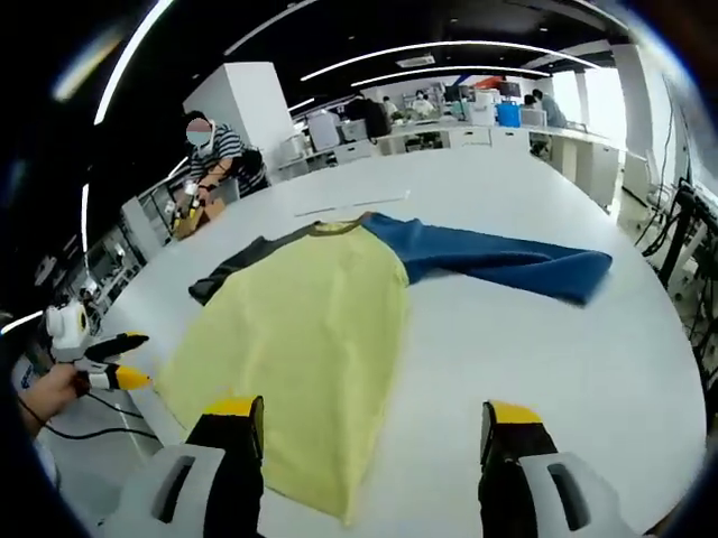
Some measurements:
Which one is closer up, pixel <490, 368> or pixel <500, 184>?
Pixel <490, 368>
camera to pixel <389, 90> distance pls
About 165.6 inches
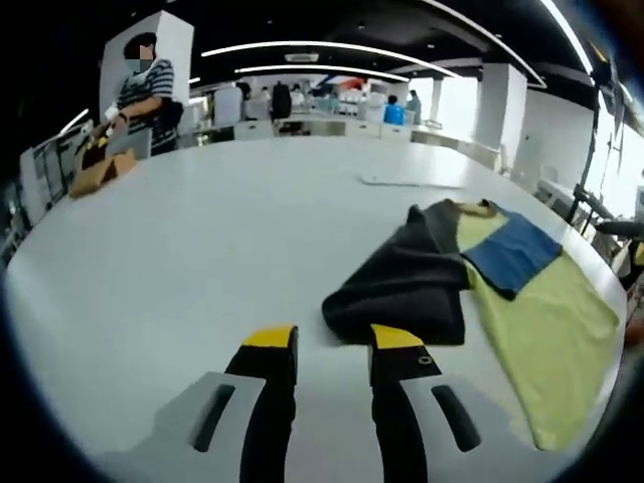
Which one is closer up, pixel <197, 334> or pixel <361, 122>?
Pixel <197, 334>
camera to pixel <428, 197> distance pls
About 14.7 inches
